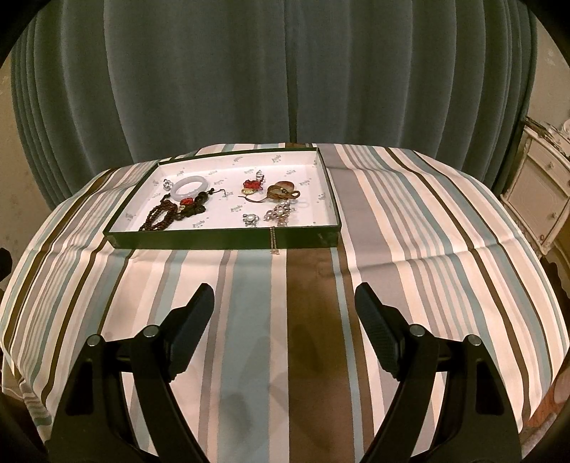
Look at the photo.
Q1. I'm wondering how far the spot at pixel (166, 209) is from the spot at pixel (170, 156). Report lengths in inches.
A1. Roughly 22.1 inches in a straight line.

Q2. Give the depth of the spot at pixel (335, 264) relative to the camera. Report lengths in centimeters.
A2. I'd say 23.4 centimeters.

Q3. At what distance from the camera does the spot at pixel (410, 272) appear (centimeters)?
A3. I'd say 21.6 centimeters.

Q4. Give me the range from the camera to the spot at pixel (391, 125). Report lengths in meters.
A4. Its depth is about 0.715 meters.

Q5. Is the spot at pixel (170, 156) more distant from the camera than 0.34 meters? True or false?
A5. True.

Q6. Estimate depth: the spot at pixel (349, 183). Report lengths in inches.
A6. Roughly 13.9 inches.

